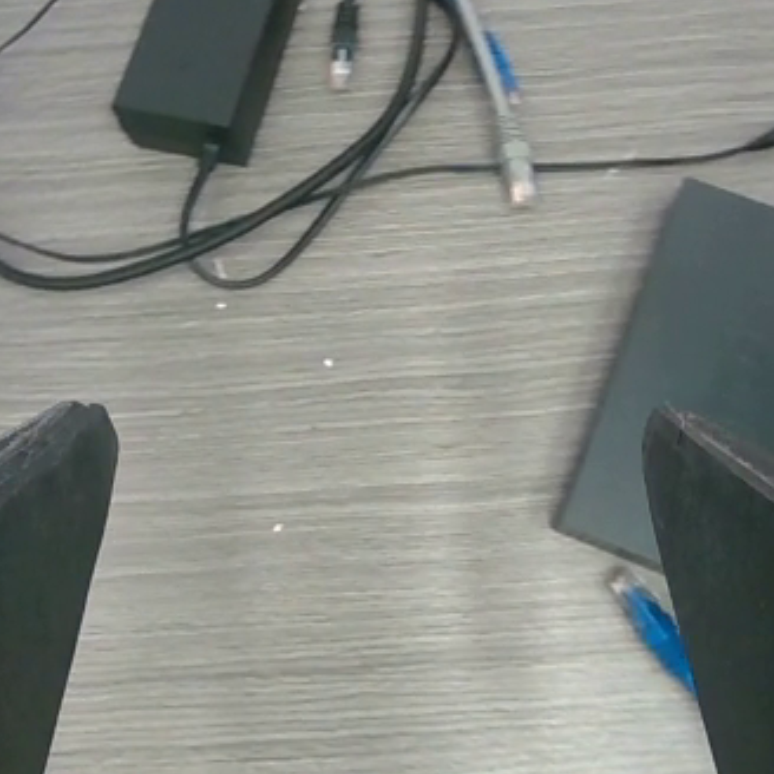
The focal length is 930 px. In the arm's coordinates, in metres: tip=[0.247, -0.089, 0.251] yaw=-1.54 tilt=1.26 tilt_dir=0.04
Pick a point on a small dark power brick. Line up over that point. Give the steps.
Small dark power brick: at (199, 76)
Going straight down, the gripper lands at: (408, 586)
Error right in the image ~ -0.089 m
Error up in the image ~ 0.214 m
Image right, in the arm's axes = (cos(yaw), sin(yaw)) = (cos(-1.54), sin(-1.54)) = (0.031, -1.000)
Image up, in the arm's axes = (-sin(yaw), cos(yaw)) = (1.000, 0.031)
Move = error right * image right + error up * image up = -0.089 * (0.031, -1.000) + 0.214 * (1.000, 0.031) = (0.211, 0.096) m
New position = tip + move = (0.247, -0.089) + (0.211, 0.096) = (0.458, 0.007) m
Length of the move = sqrt(0.211**2 + 0.096**2) = 0.232 m
Lined up already (within 0.02 m)? 0.232 >= 0.02, so no
